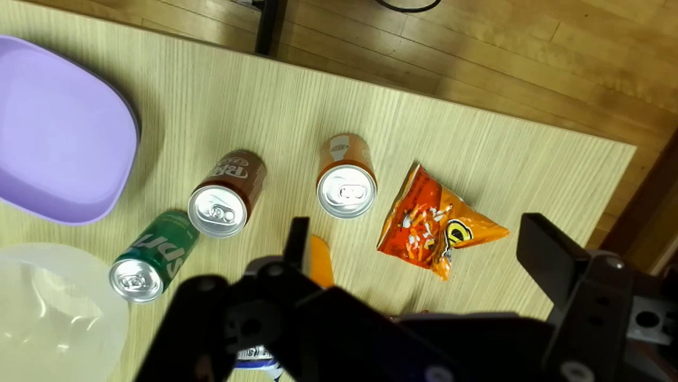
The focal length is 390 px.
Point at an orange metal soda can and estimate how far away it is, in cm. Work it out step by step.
Pixel: (345, 174)
Endpoints: (316, 179), (374, 172)
Size in pixels = sqrt((374 - 316)**2 + (179 - 172)**2) = 58 px
Real size ~ 5.2 cm
Distance = focal length * real size / size in pixels = 390 * 5.2 / 58 = 35.0 cm
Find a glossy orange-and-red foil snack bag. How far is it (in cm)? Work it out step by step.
Pixel: (424, 228)
Endpoints: (411, 263), (461, 198)
Size in pixels = sqrt((461 - 411)**2 + (263 - 198)**2) = 82 px
Real size ~ 9.7 cm
Distance = focal length * real size / size in pixels = 390 * 9.7 / 82 = 46.1 cm
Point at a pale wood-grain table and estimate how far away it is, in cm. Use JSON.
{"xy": [529, 170], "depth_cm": 44.7}
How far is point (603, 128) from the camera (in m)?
1.12
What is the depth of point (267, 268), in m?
0.12
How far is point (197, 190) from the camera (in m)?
0.35
